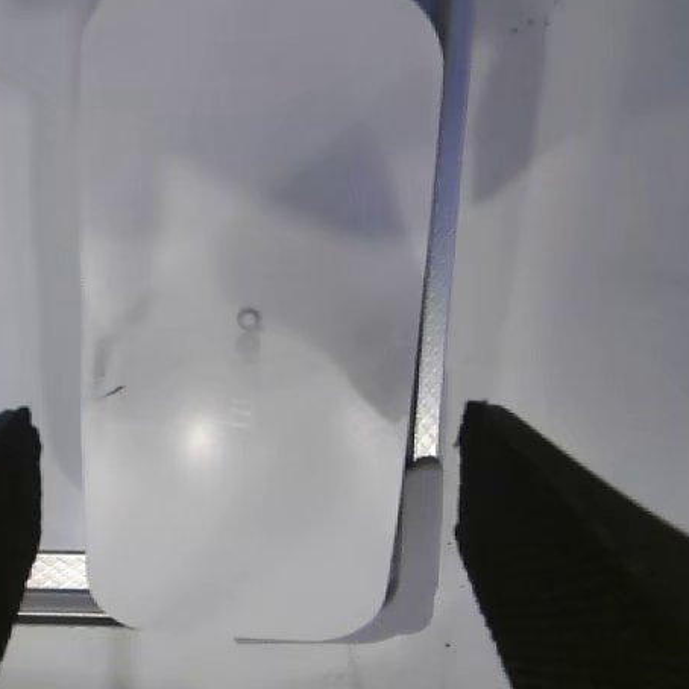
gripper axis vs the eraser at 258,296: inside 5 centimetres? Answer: yes
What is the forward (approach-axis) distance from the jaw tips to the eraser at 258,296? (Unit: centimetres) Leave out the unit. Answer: 1.8
